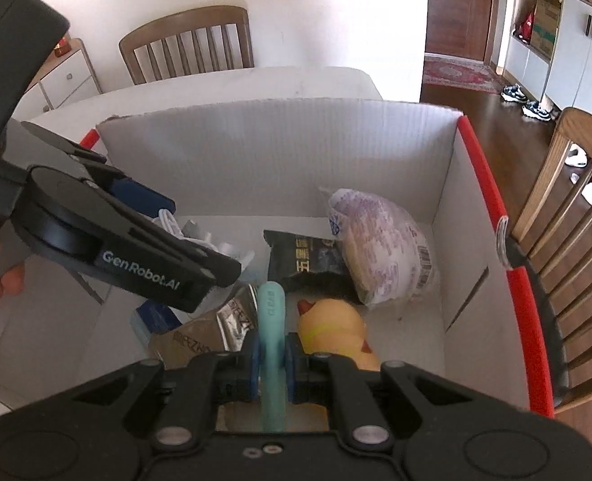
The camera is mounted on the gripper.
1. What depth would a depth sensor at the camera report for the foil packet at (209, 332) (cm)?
17.0
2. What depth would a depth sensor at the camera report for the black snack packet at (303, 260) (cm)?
21.1
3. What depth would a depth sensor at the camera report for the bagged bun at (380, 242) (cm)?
18.7
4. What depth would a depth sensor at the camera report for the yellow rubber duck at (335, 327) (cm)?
17.2
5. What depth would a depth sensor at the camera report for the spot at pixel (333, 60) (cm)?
106.0
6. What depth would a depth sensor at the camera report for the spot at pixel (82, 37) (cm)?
92.8
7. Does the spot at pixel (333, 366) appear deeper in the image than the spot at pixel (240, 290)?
No.
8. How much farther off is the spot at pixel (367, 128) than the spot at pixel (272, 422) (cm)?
9.8
